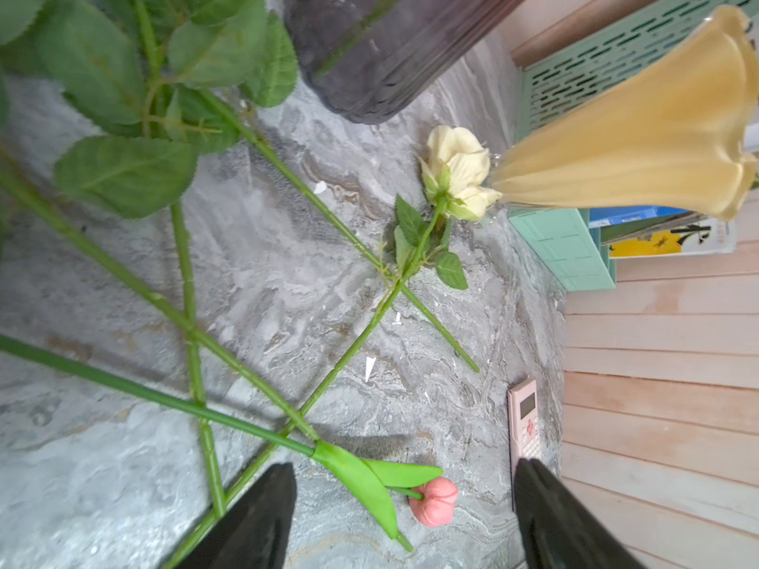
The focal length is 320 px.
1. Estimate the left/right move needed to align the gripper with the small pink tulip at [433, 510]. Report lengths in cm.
2.3 centimeters right, approximately.
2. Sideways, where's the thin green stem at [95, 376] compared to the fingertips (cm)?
12.3 centimeters left, approximately.
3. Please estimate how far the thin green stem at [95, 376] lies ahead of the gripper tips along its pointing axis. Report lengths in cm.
Approximately 3.6 centimeters.
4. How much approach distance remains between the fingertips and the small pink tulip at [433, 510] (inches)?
3.7 inches from the fingertips.
